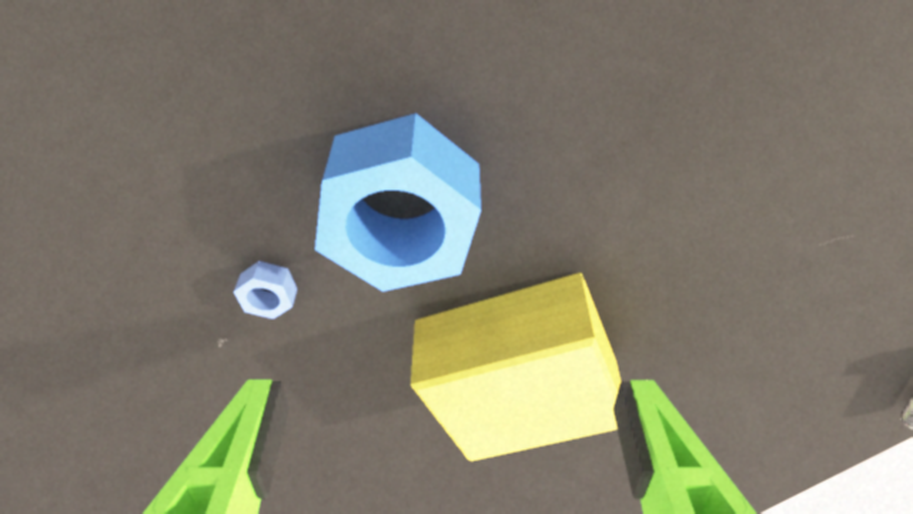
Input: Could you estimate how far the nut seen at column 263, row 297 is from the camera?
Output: 16 centimeters.
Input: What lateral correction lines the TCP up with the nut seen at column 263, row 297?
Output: Left 5 centimeters.
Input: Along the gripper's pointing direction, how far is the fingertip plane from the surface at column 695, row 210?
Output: 5 centimeters.
